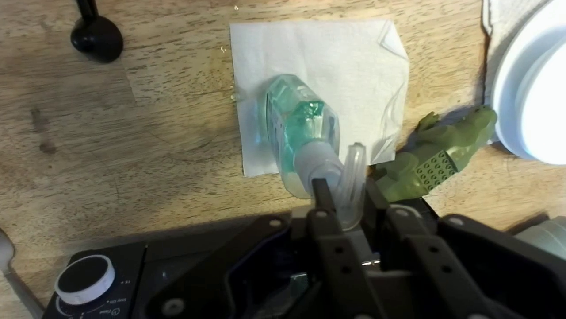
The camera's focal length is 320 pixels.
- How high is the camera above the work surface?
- The camera is 301 mm above the work surface.
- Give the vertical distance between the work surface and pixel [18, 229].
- Measured up from the work surface, pixel [18, 229] is at 0 mm.
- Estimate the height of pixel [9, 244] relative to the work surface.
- Pixel [9, 244] is 0 mm above the work surface.
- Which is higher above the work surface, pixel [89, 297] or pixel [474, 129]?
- The one that's higher is pixel [89, 297].
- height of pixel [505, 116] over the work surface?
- Pixel [505, 116] is 29 mm above the work surface.
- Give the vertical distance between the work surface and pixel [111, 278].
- Measured up from the work surface, pixel [111, 278] is at 73 mm.
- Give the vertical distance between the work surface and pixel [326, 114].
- Measured up from the work surface, pixel [326, 114] is at 108 mm.
